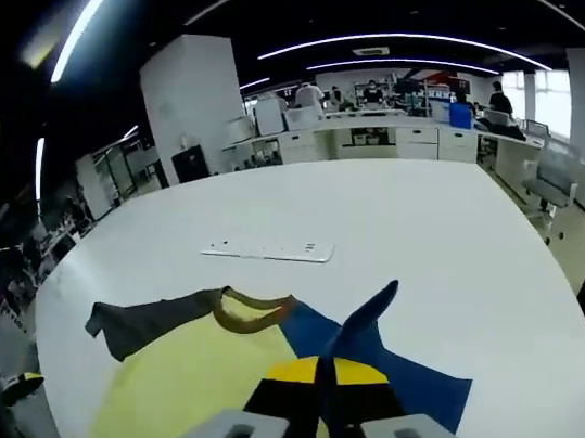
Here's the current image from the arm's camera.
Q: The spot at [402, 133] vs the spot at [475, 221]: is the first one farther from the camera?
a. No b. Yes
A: b
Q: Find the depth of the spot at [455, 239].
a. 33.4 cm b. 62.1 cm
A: a
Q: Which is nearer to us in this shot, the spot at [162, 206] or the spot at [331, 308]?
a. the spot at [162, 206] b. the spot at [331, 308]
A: b
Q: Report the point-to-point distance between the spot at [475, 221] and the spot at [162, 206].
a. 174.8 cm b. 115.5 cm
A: b
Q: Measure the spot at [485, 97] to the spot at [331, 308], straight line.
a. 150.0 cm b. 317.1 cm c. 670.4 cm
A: c
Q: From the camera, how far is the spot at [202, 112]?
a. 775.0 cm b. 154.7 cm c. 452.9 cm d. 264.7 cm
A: d
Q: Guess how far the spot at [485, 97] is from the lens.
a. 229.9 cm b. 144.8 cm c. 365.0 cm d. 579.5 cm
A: c
